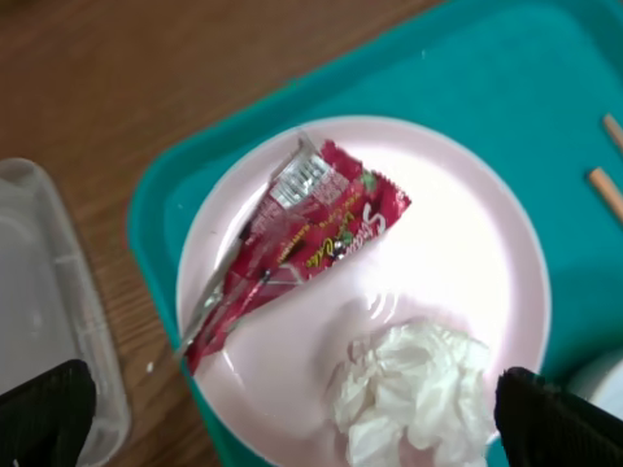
How far is the round white plate near column 451, row 247 from my fingertips? (in m) Digits only. Answer: 0.159
How far should you strafe to line up with the crumpled white tissue near column 413, row 388? (in m) Digits only. Use signs: + is right. Answer: 0.054
In the image seen by the wrist camera, must the arm shift upward or downward to aim at the crumpled white tissue near column 413, row 388? Answer: down
How far must the end effector move forward until its tips are level with the crumpled white tissue near column 413, row 388? (in m) Digits only. Answer: 0.073
Estimate the distance from the fingertips to the red snack wrapper near column 303, row 240. (in m) Digits only. Answer: 0.115
